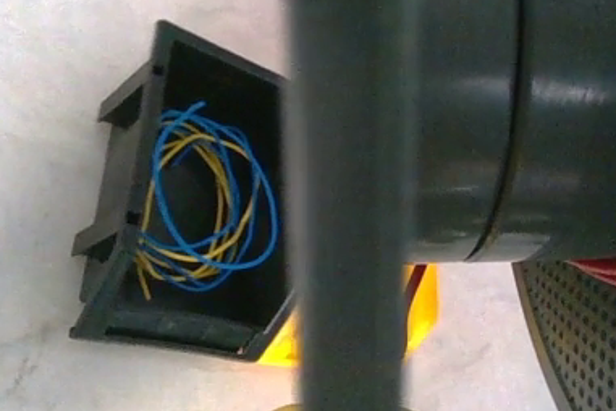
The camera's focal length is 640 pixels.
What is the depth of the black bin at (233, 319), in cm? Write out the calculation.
Actual size ≈ 18.3 cm
Opposite edges: (173, 346), (211, 45)
Size in the image = √((211 - 173)² + (346 - 45)²) = 303 px
Distance = focal length · actual size / size in the image = 640 · 18.3 / 303 = 38.7 cm
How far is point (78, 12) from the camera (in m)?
0.42
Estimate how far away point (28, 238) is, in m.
0.36
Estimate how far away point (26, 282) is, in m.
0.36
